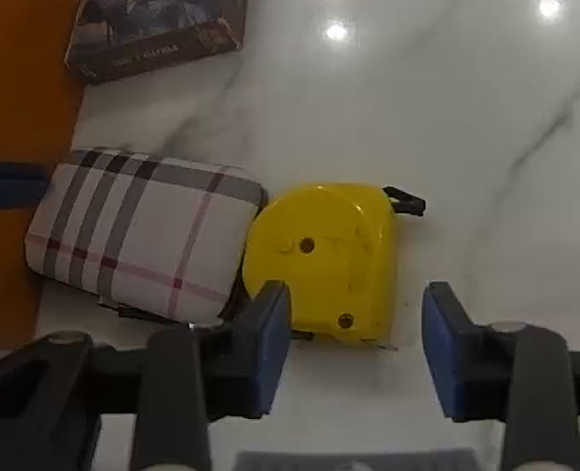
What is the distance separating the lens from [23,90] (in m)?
0.262

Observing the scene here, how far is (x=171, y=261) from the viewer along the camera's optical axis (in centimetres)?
22.3

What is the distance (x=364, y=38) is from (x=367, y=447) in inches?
6.26

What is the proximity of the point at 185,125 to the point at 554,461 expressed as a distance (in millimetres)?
232

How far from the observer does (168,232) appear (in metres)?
0.228

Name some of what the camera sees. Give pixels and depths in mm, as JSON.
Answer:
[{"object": "plaid case", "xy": [144, 232], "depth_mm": 232}, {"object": "dark printed box", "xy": [165, 11], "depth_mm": 268}, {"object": "yellow tape measure", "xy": [323, 258], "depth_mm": 203}]

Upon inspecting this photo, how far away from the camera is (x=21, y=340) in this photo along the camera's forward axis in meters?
0.256

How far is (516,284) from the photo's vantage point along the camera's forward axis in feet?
0.645

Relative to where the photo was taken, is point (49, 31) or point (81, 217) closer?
point (81, 217)

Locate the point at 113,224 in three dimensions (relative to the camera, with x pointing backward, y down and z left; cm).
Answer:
(-23.9, -0.3, 6.8)

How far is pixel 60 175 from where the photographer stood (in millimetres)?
265

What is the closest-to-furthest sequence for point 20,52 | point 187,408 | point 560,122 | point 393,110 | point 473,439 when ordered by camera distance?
point 187,408, point 473,439, point 560,122, point 393,110, point 20,52

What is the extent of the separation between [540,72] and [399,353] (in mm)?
114

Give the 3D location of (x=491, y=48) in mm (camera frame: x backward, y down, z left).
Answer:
(-228, -71, -77)

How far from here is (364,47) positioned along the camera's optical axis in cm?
25.1

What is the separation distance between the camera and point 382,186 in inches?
8.92

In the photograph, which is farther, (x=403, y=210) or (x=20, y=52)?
(x=20, y=52)
